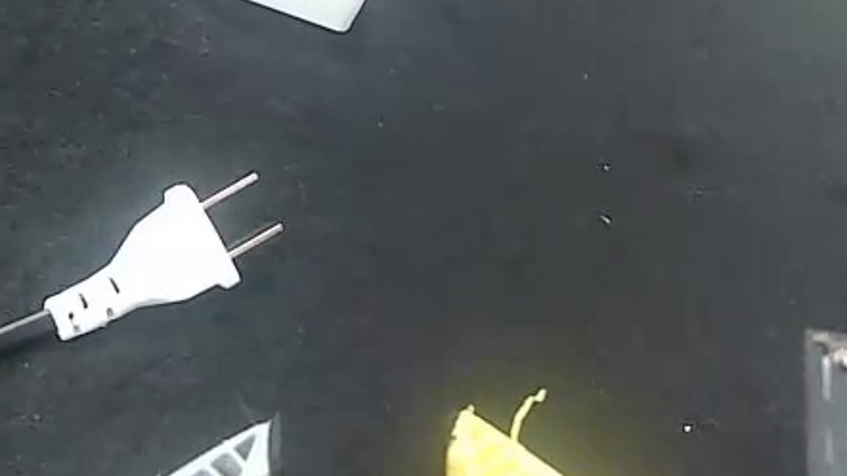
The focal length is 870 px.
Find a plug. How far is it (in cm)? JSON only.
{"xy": [173, 257], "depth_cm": 19.2}
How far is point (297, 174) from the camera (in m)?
0.222
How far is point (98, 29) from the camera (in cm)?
21.9
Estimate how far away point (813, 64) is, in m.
0.337
